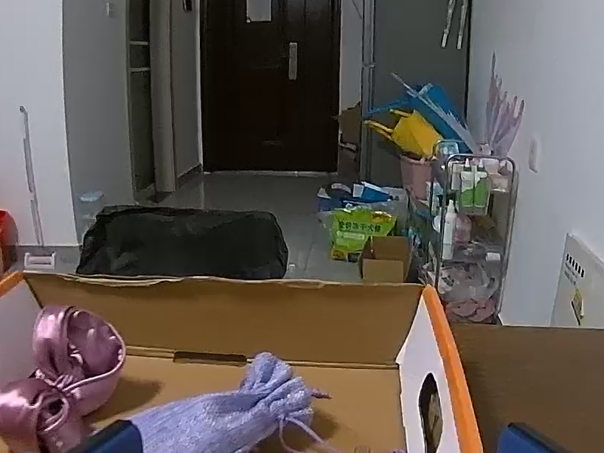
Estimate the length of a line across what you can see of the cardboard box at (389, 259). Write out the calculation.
Real size: about 20.1 cm
Endpoints: (360, 259), (410, 259)
Size in the image = 410 - 360 = 50 px
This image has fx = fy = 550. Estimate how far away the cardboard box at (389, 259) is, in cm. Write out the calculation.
Depth = focal length * real size / size in the image = 550 * 20.1 / 50 = 221.1 cm
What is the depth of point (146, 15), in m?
3.443
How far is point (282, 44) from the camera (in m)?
4.311
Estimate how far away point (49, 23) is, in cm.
221.5
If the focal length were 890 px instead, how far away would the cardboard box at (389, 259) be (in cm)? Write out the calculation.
Depth = focal length * real size / size in the image = 890 * 20.1 / 50 = 357.8 cm
